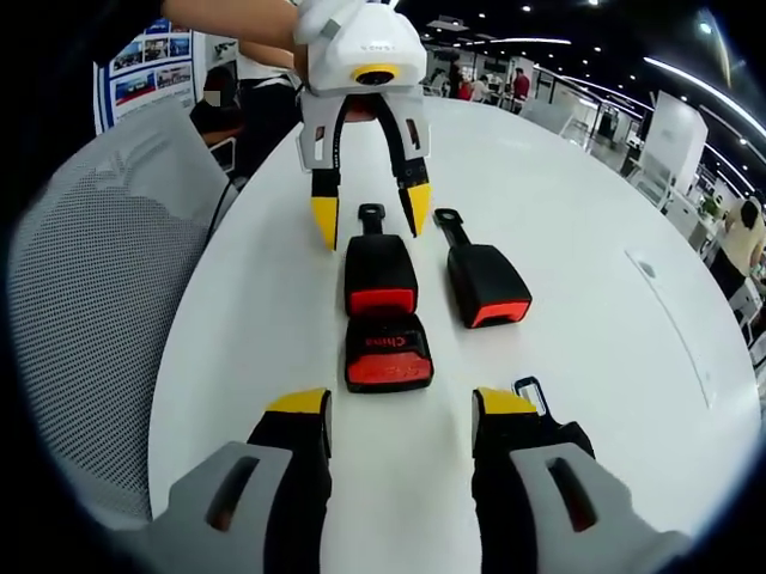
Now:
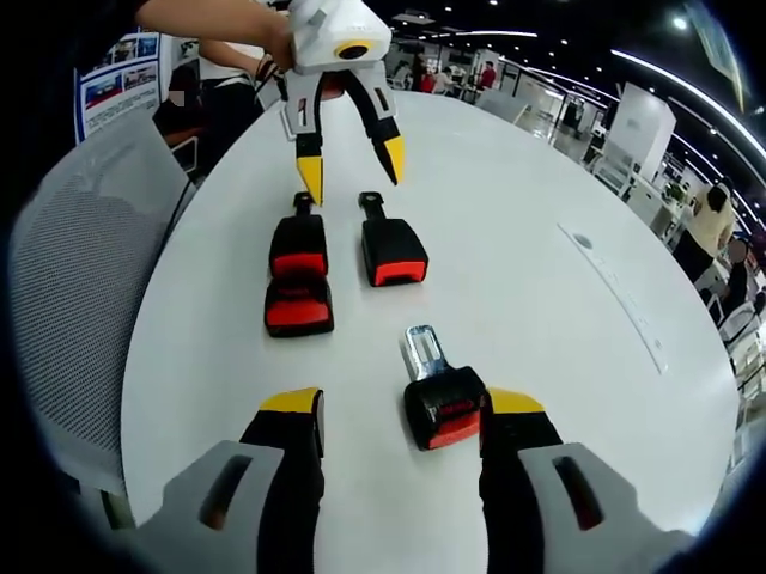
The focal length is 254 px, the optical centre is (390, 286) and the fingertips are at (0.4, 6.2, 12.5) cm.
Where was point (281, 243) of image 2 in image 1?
[356, 273]
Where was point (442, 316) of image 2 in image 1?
[541, 361]
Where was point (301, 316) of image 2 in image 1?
[396, 372]
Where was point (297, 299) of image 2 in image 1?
[391, 352]
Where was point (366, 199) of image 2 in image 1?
[443, 217]
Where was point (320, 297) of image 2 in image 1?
[418, 347]
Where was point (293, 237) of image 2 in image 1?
[371, 266]
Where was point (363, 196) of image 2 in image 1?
[438, 214]
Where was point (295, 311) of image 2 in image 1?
[388, 366]
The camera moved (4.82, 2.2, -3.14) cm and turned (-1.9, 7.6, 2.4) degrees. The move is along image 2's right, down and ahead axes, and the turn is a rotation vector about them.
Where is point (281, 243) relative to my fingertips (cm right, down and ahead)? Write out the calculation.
Same point in image 1: (356, 273)
Lens distortion: too large to triangulate
Estimated depth ≈ 19.7 cm
Right of the camera ≈ -9.1 cm
Down from the camera ≈ -3.6 cm
Offset = (right, down, depth) - fingertips = (-9.1, -3.6, 19.7) - (0.4, 6.2, 12.5) = (-9.5, -9.8, 7.2) cm
Is that point where the fingertips would close? no
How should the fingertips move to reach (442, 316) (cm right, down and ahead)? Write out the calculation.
Same point in image 1: (541, 361)
Lens distortion: too large to triangulate
Estimated depth ≈ 20.6 cm
Right of the camera = (x - centre x) × depth / focal length = (442 - 390) × 20.6 / 254 = 4.2 cm
Down from the camera = (y - centre y) × depth / focal length = (316 - 286) × 20.6 / 254 = 2.4 cm
Offset = (right, down, depth) - fingertips = (4.2, 2.4, 20.6) - (0.4, 6.2, 12.5) = (3.8, -3.8, 8.1) cm
Is that point where the fingertips would close? no
